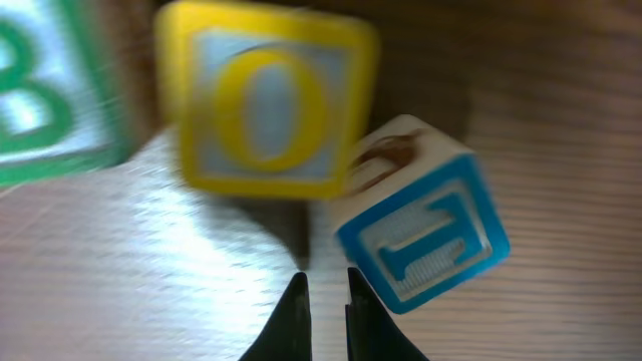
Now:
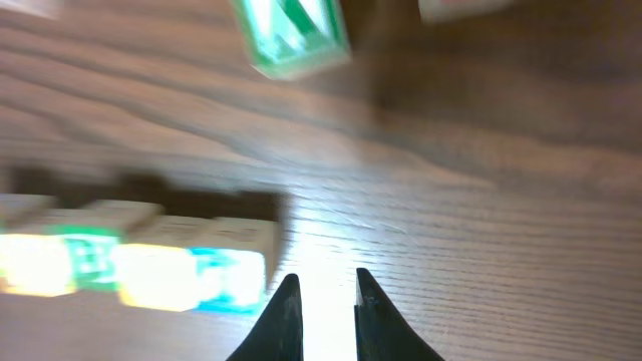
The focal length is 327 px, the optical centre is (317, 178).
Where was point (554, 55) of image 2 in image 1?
out of view
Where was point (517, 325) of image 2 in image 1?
[603, 248]
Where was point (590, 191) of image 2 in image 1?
out of view
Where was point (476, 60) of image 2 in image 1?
out of view
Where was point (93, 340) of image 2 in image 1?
out of view
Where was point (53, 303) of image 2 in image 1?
out of view
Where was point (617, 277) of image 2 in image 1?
out of view
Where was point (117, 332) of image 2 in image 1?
out of view
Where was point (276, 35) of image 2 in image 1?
out of view
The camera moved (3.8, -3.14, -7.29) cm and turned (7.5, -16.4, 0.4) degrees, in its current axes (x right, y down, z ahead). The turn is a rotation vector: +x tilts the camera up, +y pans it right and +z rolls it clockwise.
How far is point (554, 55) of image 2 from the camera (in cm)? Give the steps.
Same point in image 1: out of view, so can't triangulate
Depth ≈ 11.8 cm
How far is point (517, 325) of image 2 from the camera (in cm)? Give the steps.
Same point in image 1: (603, 248)
Lens distortion: small
Without the rotation = (603, 248) rotated by (-7.5, 16.4, -0.4) degrees = (857, 331)
Disparity in x = 857 - 517 = 340 px
Pixels from centre = 857 - 317 = 540 px
Depth = (focal length * move right - pixels from centre * move ahead) / disparity = (327 * 3.8 - 540 * (-7.29)) / 340 = (1242.6 - (-3936.6)) / 340 = 5179.2 / 340 = 15.2 cm
